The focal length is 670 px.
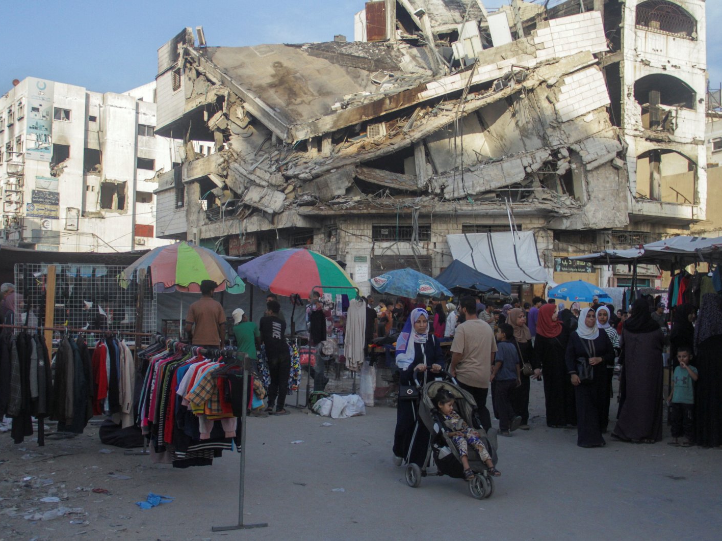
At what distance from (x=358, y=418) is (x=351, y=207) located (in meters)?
15.1

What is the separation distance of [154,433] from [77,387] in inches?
62.0

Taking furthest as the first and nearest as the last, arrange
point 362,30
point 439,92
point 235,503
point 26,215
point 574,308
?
1. point 26,215
2. point 362,30
3. point 439,92
4. point 574,308
5. point 235,503

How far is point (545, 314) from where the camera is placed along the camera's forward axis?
31.6 ft

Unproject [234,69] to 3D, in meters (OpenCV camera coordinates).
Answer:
(-5.85, -9.36, 31.02)

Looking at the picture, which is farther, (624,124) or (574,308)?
(624,124)

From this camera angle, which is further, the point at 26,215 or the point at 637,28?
the point at 26,215

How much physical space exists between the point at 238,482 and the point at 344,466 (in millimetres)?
1172

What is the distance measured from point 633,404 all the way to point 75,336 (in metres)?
7.46

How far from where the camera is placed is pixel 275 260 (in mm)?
11812

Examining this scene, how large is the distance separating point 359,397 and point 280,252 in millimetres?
3055

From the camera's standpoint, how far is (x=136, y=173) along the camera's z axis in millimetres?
53270

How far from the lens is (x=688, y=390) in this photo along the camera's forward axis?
7.87 metres

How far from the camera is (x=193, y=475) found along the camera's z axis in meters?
6.55

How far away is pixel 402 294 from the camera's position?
14.7 metres

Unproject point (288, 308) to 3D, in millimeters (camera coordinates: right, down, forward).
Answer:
(-2097, 1098, 19272)

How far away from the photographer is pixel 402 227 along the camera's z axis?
25.7 metres

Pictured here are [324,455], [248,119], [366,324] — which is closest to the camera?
[324,455]

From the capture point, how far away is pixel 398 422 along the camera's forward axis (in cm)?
685

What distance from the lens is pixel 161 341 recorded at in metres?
6.94

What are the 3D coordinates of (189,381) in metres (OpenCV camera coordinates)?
(-1.43, 0.93, 5.59)

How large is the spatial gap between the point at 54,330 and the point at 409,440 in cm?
434

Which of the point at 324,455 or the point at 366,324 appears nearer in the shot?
the point at 324,455
